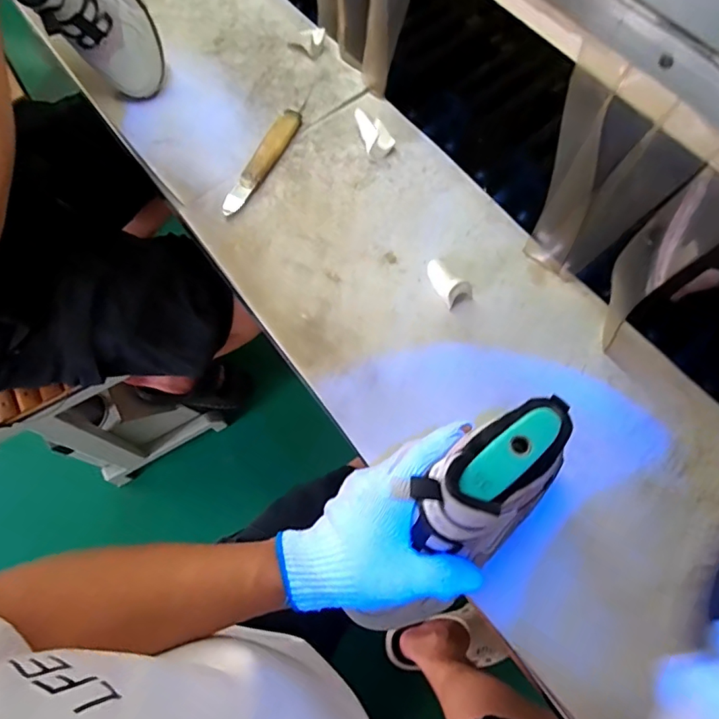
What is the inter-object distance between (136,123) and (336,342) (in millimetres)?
415

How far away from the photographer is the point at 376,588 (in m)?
0.375

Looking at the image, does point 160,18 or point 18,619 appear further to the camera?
point 160,18

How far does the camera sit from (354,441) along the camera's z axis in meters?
0.505

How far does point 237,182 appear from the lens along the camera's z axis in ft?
1.966

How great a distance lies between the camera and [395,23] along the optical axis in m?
0.552

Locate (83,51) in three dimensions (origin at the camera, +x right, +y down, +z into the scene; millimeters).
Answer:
(-329, -367, 605)

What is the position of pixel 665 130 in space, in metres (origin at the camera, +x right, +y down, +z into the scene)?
(0.226, -0.169, 0.374)

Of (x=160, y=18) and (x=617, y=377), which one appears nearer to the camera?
(x=617, y=377)

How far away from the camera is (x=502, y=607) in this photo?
0.440 metres

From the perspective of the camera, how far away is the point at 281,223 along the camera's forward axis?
23.30 inches

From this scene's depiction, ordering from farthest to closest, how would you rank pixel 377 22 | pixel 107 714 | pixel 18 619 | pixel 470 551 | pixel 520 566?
pixel 377 22
pixel 520 566
pixel 470 551
pixel 18 619
pixel 107 714

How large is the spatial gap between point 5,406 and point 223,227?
50.1 cm

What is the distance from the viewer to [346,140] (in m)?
0.630

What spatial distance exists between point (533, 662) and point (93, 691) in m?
0.336

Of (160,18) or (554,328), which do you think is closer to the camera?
(554,328)

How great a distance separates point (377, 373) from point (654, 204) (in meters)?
0.288

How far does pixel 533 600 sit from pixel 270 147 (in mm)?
567

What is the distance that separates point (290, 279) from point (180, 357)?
0.981 feet

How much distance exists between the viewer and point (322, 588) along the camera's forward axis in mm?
380

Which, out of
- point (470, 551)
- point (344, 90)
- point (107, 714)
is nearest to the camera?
point (107, 714)

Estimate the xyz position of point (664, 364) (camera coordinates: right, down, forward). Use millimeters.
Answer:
(302, 5, 502)

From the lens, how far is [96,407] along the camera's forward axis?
1.060 m
